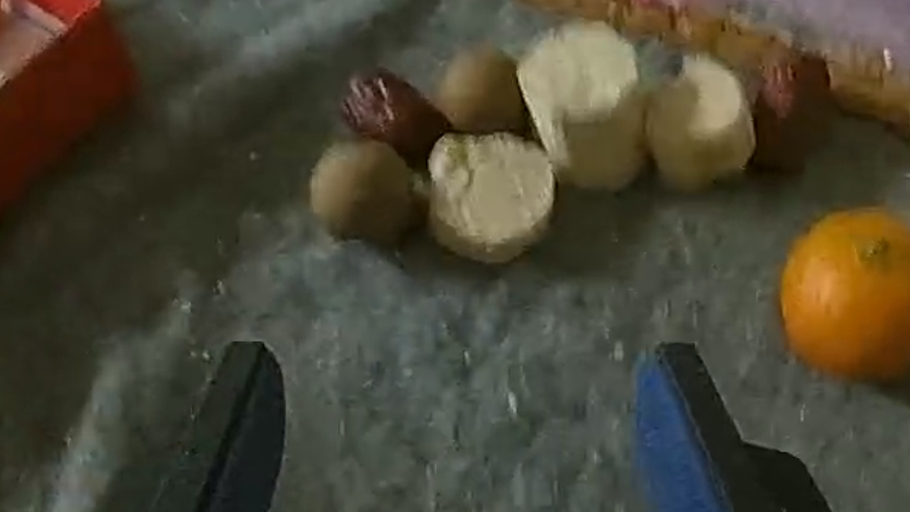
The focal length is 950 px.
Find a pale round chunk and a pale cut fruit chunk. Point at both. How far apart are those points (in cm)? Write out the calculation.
Pale round chunk: pixel (697, 123), depth ≈ 19.9 cm
Pale cut fruit chunk: pixel (492, 186), depth ≈ 20.1 cm
Gap across the image ≈ 4.6 cm
Depth gap = 20.1 - 19.9 = 0.2 cm
Total distance = √(gap across the image² + depth gap²) = √(4.6² + 0.2²) = 4.6 cm
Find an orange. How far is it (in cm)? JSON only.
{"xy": [860, 289], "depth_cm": 16.2}
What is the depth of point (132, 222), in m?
0.217
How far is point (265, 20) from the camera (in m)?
0.258
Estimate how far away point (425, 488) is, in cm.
17.1
